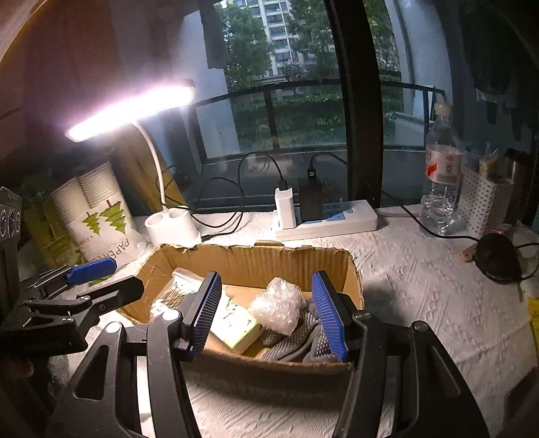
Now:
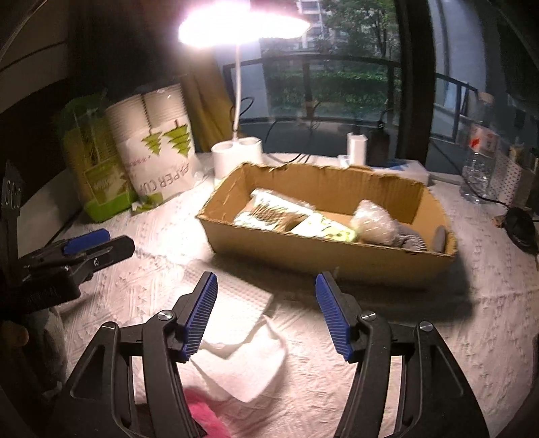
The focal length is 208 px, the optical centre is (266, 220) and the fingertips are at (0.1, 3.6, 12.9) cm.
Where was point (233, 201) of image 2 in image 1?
[154, 284]
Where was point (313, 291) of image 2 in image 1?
[217, 374]
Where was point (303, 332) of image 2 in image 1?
[205, 409]
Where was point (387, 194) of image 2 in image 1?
[303, 268]
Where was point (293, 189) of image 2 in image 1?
[208, 268]
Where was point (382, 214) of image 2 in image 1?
[281, 303]
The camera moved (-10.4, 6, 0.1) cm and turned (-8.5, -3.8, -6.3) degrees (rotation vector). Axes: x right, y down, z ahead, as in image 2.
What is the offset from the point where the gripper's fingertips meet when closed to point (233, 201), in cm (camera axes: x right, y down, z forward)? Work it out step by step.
In image 1: (154, 284)
Lens distortion: too large to triangulate
Depth by eye ≈ 28.0 cm
Right of the camera = (x − centre x) × depth / focal length = (233 − 266) × 28.0 / 208 = -4.4 cm
Down from the camera = (y − centre y) × depth / focal length = (201 − 220) × 28.0 / 208 = -2.6 cm
Offset = (right, down, depth) − fingertips = (-4.4, -2.6, 28.0) − (0.1, 3.6, 12.9) = (-4.5, -6.2, 15.1) cm
Between the fingers? no
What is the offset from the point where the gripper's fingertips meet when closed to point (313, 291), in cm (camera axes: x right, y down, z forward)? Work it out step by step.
In image 1: (217, 374)
Lens distortion: too large to triangulate
Depth by eye ≈ 19.8 cm
Right of the camera ≈ 4.8 cm
Down from the camera ≈ 7.2 cm
Offset = (right, down, depth) − fingertips = (4.8, 7.2, 19.8) − (0.1, 3.6, 12.9) = (4.7, 3.6, 6.9) cm
Between the fingers? no
